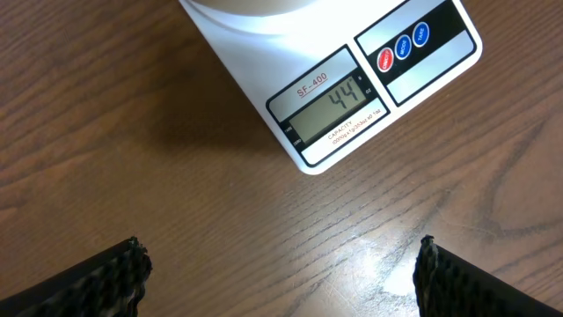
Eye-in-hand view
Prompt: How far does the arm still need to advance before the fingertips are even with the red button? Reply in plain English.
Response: Still 13.1 cm.

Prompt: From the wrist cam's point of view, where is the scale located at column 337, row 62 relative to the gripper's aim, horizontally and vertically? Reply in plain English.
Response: That's 3.6 cm to the right and 4.6 cm up.

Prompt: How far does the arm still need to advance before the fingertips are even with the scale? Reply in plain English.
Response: 12.8 cm more.

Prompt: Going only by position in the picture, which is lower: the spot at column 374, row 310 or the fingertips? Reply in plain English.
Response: In the picture, the spot at column 374, row 310 appears lower than the fingertips.

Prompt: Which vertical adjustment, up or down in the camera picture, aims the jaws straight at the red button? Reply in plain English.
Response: Go up to aim at the red button.

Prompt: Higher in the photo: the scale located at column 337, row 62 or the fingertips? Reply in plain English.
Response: In the photo, the scale located at column 337, row 62 appears higher than the fingertips.

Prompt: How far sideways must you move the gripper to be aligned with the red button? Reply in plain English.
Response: About 6.9 cm to the right, I think.

